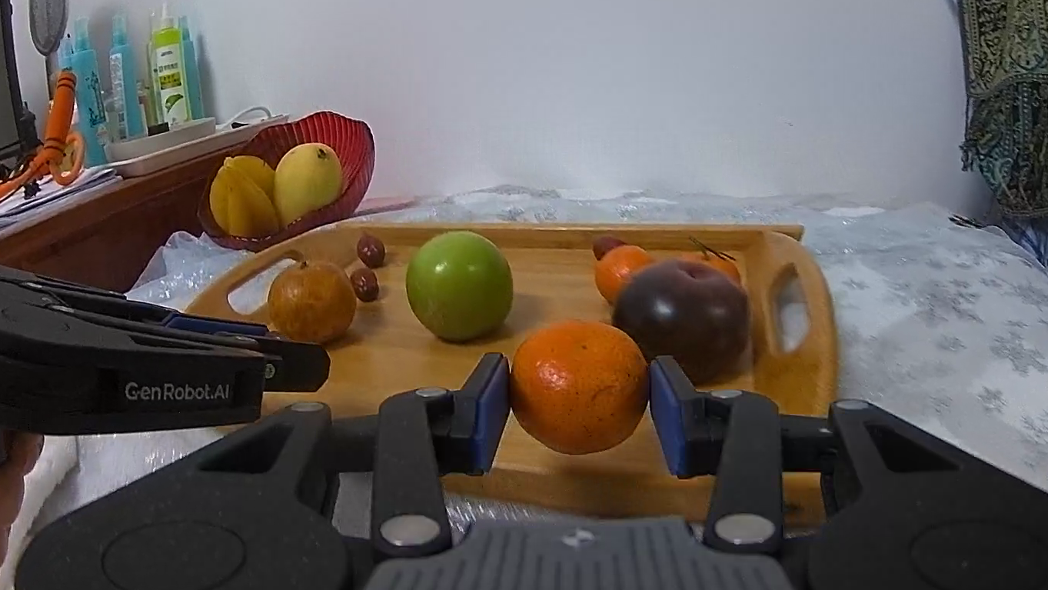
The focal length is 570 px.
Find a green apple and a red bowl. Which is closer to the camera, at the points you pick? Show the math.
Green apple: pixel (460, 283), depth: about 28.6 cm
Red bowl: pixel (349, 138), depth: about 61.8 cm
Compare the depths: 28.6 < 61.8
Answer: green apple
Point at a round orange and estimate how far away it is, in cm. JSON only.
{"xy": [580, 374], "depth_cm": 13.5}
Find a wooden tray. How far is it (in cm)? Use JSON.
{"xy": [387, 353], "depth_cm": 29.5}
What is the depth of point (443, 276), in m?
0.29
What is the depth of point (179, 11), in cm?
78.1
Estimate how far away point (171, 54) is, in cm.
64.8
